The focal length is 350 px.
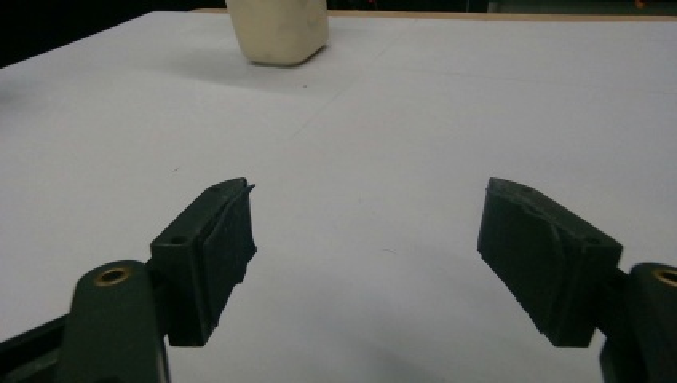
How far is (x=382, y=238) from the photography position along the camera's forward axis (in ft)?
0.569

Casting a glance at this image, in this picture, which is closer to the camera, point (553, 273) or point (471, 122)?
point (553, 273)

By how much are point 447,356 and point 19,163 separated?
338 millimetres

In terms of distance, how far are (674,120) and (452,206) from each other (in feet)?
0.509

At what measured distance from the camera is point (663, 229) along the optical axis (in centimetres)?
15.8

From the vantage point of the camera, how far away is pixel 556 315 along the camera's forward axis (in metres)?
0.078

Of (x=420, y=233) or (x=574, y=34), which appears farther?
(x=574, y=34)

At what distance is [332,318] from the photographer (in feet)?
0.476

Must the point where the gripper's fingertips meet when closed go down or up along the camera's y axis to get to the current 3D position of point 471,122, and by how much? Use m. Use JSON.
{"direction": "up", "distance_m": 0.057}

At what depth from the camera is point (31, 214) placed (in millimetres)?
222

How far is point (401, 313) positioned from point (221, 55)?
14.90 inches

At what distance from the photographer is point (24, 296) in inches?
6.82

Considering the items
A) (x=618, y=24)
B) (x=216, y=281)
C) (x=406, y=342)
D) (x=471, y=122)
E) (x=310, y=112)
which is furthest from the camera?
(x=618, y=24)

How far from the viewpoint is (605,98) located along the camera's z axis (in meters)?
0.237

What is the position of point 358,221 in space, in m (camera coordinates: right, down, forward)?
(0.011, 0.015, 0.184)

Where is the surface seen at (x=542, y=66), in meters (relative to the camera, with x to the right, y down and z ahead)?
(0.169, -0.104, 0.284)

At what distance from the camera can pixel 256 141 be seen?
10.02 inches

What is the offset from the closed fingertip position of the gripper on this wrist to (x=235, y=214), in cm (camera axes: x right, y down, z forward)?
(-3.4, -0.3, -2.6)

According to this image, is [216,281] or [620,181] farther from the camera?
[620,181]

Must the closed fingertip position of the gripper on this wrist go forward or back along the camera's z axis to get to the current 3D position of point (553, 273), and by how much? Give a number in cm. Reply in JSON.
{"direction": "back", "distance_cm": 3.5}

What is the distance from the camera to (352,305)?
14.8cm

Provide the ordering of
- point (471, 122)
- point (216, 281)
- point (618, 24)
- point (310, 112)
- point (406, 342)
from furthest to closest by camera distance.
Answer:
point (618, 24) → point (310, 112) → point (471, 122) → point (406, 342) → point (216, 281)

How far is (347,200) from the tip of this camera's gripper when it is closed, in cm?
8.4

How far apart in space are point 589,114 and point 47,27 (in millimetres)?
915

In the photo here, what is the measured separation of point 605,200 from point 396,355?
5.28 inches

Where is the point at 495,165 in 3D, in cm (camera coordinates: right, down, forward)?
(9.3, -1.6, 20.2)

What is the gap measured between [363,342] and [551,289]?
3.10 inches
